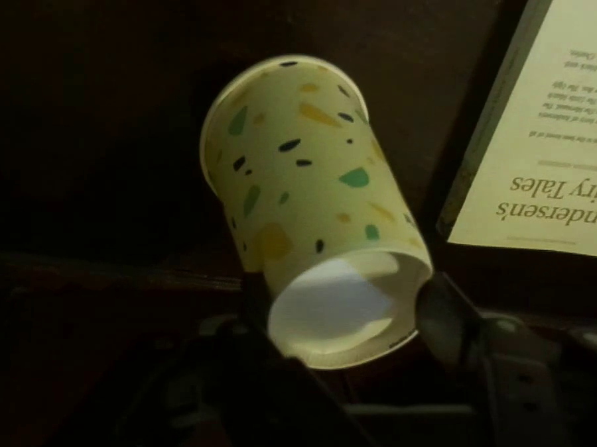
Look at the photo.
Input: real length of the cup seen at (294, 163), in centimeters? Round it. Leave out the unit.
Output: 13
